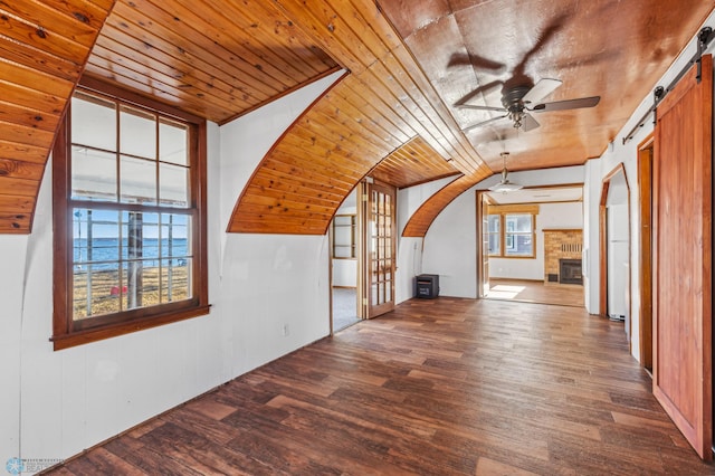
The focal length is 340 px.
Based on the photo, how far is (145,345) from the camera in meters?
2.46

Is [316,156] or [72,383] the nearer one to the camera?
[72,383]

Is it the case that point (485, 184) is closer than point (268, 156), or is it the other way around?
point (268, 156)

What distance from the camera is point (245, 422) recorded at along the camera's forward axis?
95.9 inches

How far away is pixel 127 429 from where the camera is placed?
2.33 meters

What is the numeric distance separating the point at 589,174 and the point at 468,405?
4.89 m

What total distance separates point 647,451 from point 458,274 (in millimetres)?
5277

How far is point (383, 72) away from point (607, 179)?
4.22 m

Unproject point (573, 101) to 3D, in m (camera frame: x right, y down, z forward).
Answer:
(1.63, -1.03, 2.60)

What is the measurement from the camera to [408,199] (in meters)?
6.62

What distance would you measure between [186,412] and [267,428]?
0.70 meters

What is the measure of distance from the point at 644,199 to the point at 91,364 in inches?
182

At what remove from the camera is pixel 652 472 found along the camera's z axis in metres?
1.90

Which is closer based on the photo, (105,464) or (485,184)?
(105,464)

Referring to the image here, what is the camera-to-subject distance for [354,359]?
367 cm

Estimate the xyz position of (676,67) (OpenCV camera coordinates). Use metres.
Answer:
(2.27, -1.21, 2.46)

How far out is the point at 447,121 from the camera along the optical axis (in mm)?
3426

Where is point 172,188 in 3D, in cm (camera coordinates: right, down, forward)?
(-147, -40, 274)

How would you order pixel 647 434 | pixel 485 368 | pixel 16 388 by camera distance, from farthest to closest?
pixel 485 368, pixel 647 434, pixel 16 388

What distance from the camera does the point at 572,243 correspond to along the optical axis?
9.47 metres

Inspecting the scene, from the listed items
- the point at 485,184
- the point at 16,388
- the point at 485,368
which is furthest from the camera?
the point at 485,184

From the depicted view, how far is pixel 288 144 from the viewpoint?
276 centimetres

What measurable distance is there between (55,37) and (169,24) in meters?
0.51
